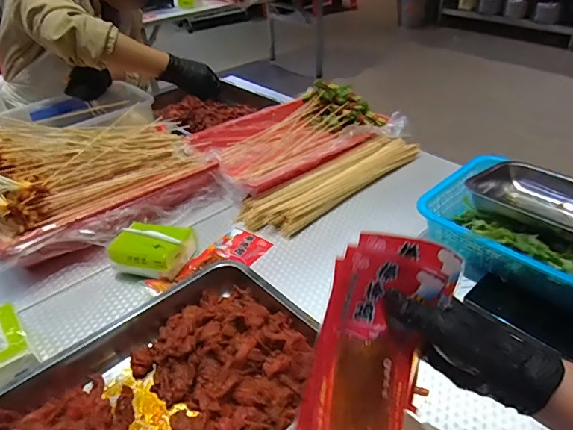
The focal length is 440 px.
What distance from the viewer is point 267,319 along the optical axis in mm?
557

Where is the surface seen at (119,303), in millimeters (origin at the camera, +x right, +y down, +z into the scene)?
(-242, 128, 644)

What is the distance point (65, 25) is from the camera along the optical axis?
2.871ft

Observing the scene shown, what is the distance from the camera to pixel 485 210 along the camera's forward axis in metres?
0.660

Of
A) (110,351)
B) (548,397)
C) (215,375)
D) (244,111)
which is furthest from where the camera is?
(244,111)

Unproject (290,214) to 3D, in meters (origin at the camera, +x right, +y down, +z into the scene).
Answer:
(0.007, -0.001, 0.739)

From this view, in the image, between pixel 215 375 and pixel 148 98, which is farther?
pixel 148 98

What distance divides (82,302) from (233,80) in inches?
35.29

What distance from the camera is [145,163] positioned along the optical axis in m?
0.882

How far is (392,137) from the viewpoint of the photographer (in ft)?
2.994

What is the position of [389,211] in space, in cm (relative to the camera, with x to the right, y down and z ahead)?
(19.7, -0.6, 84.7)

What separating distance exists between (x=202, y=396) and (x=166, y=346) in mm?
72

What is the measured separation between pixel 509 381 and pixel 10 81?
1.255 m

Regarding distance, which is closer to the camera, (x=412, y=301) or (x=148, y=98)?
(x=412, y=301)

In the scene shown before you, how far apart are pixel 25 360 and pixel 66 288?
0.529 ft

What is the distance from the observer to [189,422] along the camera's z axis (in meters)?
0.467

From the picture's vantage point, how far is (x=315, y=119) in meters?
1.049

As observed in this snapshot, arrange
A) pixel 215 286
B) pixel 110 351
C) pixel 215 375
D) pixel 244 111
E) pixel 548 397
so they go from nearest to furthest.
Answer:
pixel 548 397 → pixel 215 375 → pixel 110 351 → pixel 215 286 → pixel 244 111

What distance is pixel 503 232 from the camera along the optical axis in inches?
23.70

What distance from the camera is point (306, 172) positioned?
82.5 cm

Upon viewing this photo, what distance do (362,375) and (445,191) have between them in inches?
16.84

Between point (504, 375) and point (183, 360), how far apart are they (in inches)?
13.67

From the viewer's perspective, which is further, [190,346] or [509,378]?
[190,346]
